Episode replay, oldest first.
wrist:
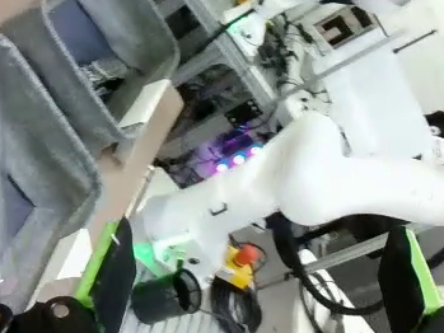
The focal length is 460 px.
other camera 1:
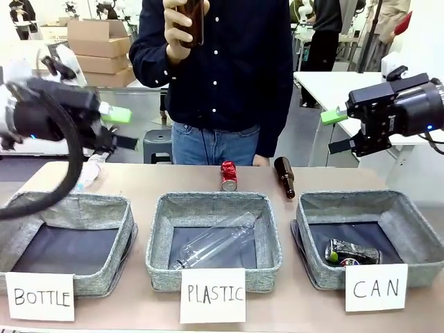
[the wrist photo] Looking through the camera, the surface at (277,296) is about 116 cm away.
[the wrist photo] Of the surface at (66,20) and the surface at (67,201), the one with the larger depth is the surface at (66,20).
